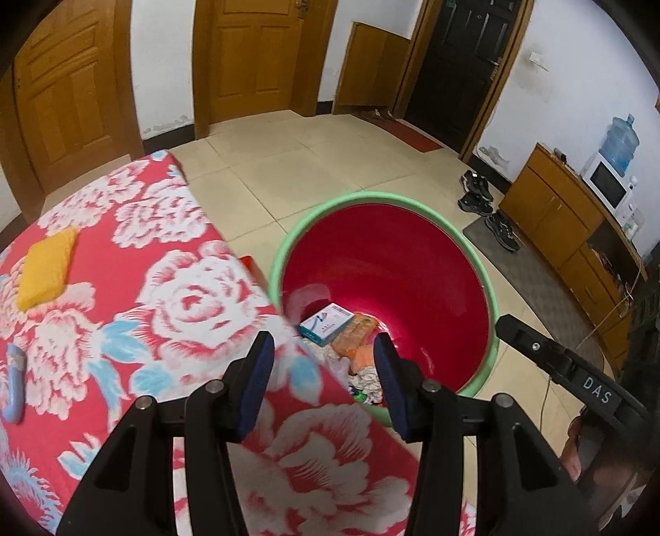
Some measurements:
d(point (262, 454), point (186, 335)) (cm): 8.6
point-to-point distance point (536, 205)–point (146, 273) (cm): 176.0
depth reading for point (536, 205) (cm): 111.8
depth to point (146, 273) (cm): 16.0
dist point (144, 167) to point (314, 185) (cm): 100.1
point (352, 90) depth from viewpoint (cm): 176.2
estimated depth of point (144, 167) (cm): 24.1
